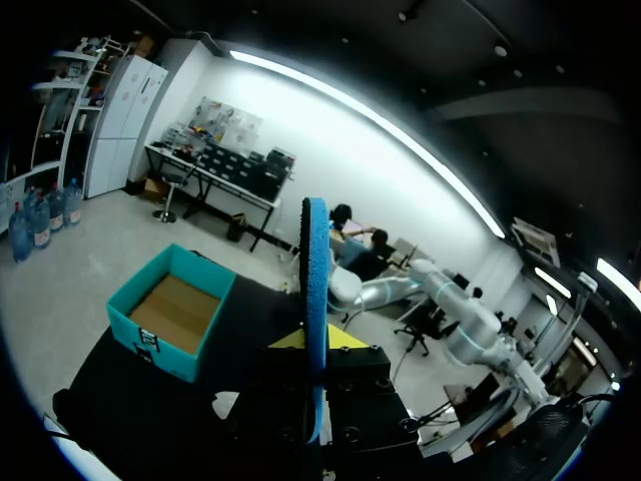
Estimate how far from the lens the spot at pixel (333, 122) is. I need it in m. 2.77 m
What is the Euclidean distance between the spot at pixel (301, 75) and the blue insole near (317, 291) (m)? 2.99 m
Which one is more in the foreground, the teal shoebox near (172, 312) or the blue insole near (317, 291)? the blue insole
Give me the depth of the spot at pixel (301, 75). I need it in m. 2.07 m
Please report the distance between the lens and the spot at pixel (388, 328). I need it in m. 2.92 m
Estimate depth: the spot at pixel (338, 121). I need it in m. 2.77 m
